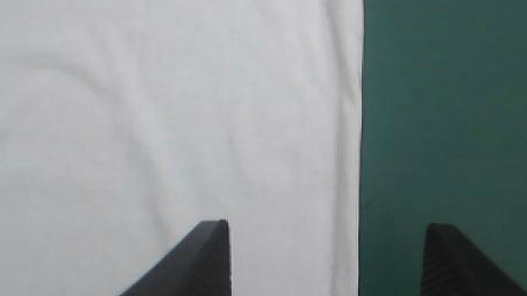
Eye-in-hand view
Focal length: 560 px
Sideways adjustment for the T-shirt at (152,61), in millimeters? A rough figure will do.
Roughly 113 mm to the left for the T-shirt at (152,61).
What's the approach-axis offset to the T-shirt at (152,61) from the fingertips, in millimeters? A rough figure will do.
The T-shirt at (152,61): 257 mm.
